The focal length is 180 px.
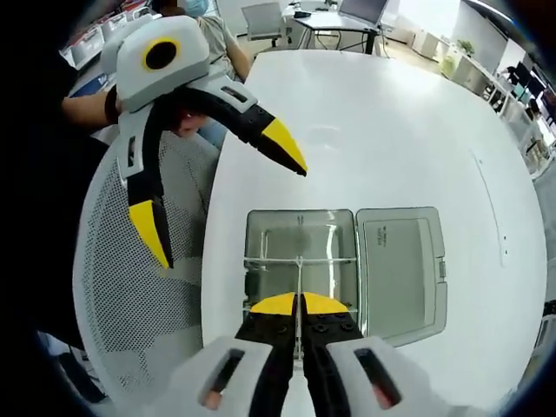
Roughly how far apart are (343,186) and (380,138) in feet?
0.433

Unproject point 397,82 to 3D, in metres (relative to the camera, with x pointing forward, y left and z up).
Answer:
(0.371, -0.311, 0.381)

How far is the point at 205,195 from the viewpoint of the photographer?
10.97 inches

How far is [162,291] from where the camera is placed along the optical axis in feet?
0.624

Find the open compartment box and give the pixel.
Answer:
[300,261]

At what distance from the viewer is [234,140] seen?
30.2 centimetres

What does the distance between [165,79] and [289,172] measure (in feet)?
0.686

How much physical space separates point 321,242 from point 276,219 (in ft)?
0.207

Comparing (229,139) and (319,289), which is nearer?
(319,289)

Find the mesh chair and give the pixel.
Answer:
[143,295]

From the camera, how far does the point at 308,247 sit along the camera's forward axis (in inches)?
8.89

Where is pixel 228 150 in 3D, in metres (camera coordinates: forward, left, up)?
(0.294, 0.110, 0.106)

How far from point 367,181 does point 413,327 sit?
214mm

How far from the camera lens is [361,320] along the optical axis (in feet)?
0.519

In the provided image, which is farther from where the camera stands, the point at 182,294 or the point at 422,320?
the point at 182,294

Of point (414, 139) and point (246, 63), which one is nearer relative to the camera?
point (414, 139)

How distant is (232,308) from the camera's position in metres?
0.203

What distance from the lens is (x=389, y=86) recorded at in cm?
35.8

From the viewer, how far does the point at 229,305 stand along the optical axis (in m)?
0.204

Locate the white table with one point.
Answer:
(391, 130)
